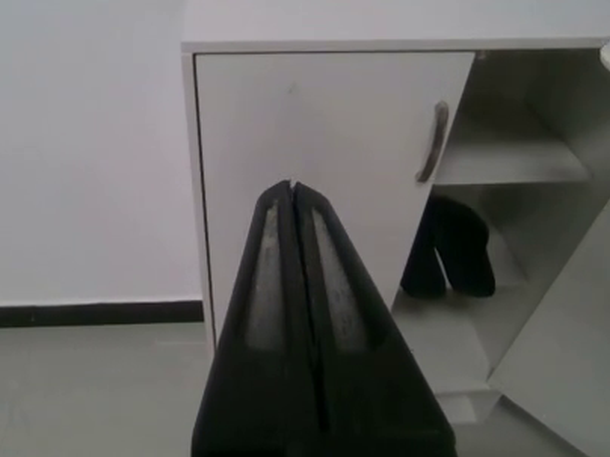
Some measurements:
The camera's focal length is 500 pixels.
(1) Give me the direct distance from the surface at (x=574, y=70) to the surface at (x=480, y=391).
A: 8.7 inches
B: 14.8 inches
C: 42.7 inches
D: 25.1 inches
Solution: D
(2) Between the surface at (x=147, y=12) and the surface at (x=120, y=118), which is at greater depth?
A: the surface at (x=120, y=118)
B: the surface at (x=147, y=12)
Solution: A
(3) If you measured straight from the surface at (x=506, y=100) to the surface at (x=340, y=156) with a ruler, what would you get?
A: 19.8 inches
B: 10.9 inches
C: 35.8 inches
Solution: A
(4) I want to know how far the surface at (x=340, y=156) is from the camera.
A: 10.7 inches
B: 22.0 inches
Solution: B
(5) Please identify which of the surface at (x=574, y=70) and the surface at (x=480, y=391) is nearest the camera.
A: the surface at (x=480, y=391)
B: the surface at (x=574, y=70)
Solution: B
(6) Please tell me the depth of the surface at (x=452, y=148) as seen from the camera.
A: 6.2 inches
B: 17.7 inches
C: 10.5 inches
D: 29.7 inches
Solution: D
(7) Camera distance of the surface at (x=506, y=100)?
A: 17.8 inches
B: 149.0 inches
C: 73.3 inches
D: 36.1 inches
Solution: D
